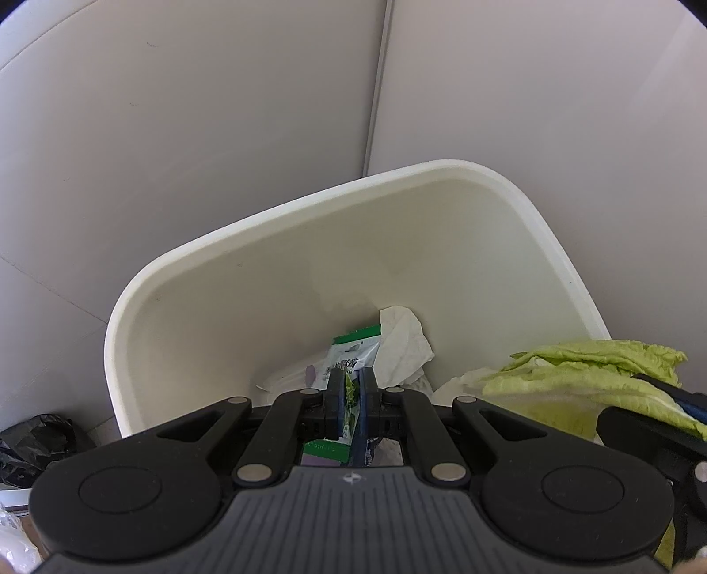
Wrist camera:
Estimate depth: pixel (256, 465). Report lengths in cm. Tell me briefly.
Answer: From the lens, pixel (256, 465) is about 6.6 centimetres away.
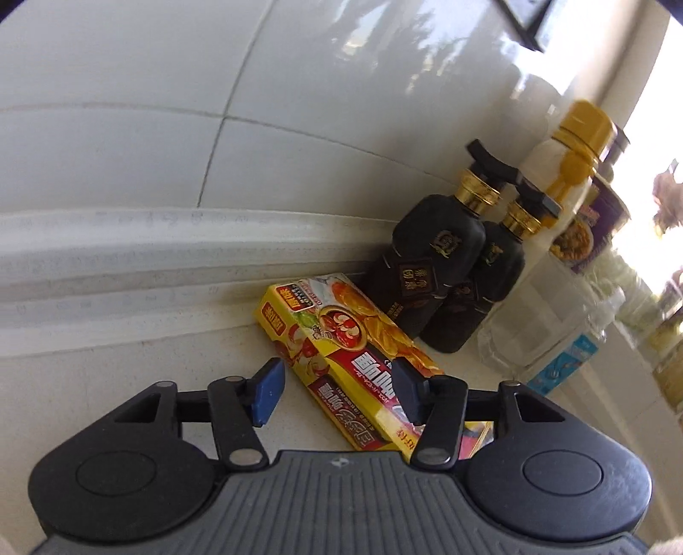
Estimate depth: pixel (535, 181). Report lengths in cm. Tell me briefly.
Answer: From the lens, pixel (535, 181) is about 20.2 centimetres away.
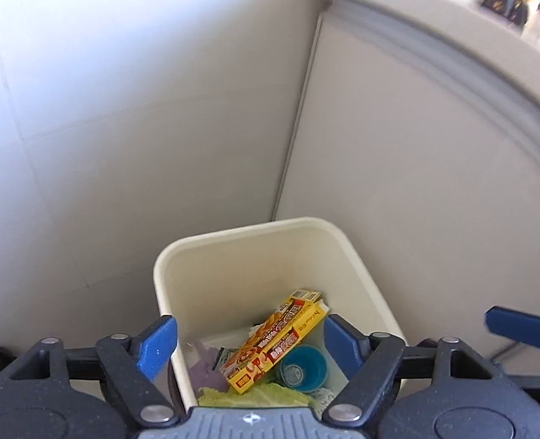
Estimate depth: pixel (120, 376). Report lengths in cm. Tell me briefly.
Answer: From the lens, pixel (120, 376) is about 7.4 centimetres away.
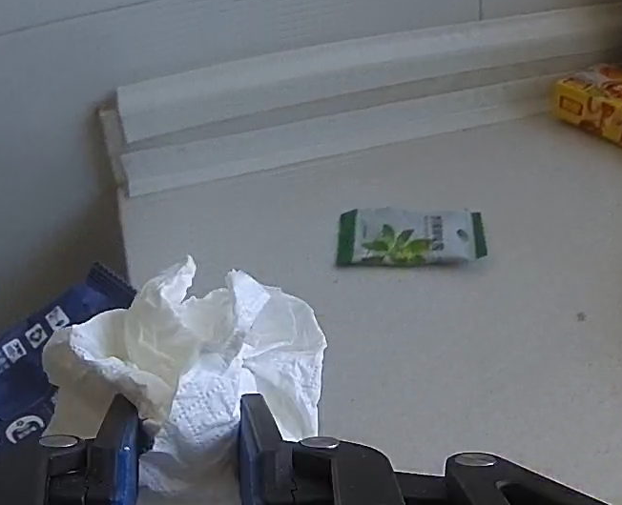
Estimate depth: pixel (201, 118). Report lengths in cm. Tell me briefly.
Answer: From the lens, pixel (201, 118) is about 44.7 centimetres away.
